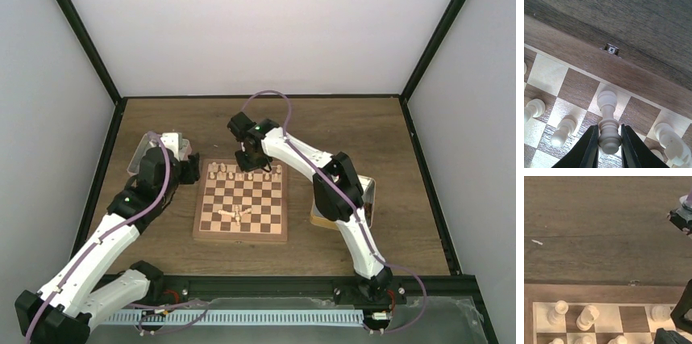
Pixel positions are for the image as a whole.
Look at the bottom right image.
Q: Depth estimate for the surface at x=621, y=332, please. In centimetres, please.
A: 34.1
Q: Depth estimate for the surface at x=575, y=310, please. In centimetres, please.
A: 33.7
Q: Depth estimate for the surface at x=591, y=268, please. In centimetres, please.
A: 40.1
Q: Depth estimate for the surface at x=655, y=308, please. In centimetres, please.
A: 36.8
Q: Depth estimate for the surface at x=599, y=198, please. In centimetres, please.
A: 47.2
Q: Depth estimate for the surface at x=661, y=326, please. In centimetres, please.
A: 35.9
